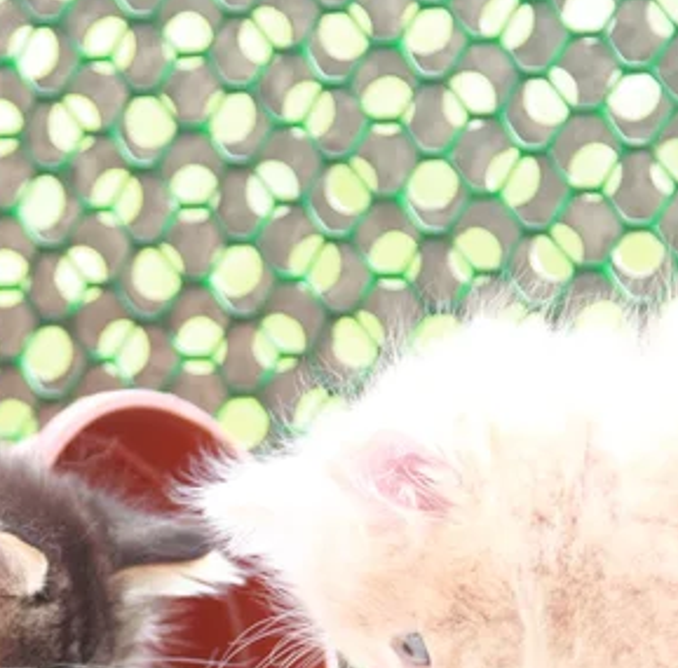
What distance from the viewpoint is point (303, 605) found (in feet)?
6.85

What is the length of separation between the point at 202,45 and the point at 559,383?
45.0 inches

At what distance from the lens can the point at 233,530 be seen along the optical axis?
2235mm

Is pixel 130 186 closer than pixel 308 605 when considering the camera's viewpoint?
No

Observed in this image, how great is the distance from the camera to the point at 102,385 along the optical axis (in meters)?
2.95

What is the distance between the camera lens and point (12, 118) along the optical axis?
299 centimetres

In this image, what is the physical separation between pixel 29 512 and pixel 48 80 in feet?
3.26

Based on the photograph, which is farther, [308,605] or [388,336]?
[388,336]

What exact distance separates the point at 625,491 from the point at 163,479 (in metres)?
1.11

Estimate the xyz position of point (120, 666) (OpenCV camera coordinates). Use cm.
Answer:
(-25, 38, 234)

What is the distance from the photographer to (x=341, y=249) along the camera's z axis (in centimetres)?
292

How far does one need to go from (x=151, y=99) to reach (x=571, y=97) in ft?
1.99

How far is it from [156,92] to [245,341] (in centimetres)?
39

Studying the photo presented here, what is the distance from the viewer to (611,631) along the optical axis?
184cm

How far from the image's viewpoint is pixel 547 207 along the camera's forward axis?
2.87 metres

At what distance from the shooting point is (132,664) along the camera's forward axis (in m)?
2.39

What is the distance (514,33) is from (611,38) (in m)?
0.13

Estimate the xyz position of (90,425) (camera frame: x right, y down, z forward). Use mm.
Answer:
(-334, 123, 2729)

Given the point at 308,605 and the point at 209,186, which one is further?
the point at 209,186

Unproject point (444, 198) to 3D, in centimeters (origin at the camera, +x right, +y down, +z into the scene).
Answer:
(15, -19, 290)

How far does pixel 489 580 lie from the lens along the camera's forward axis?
6.30 feet
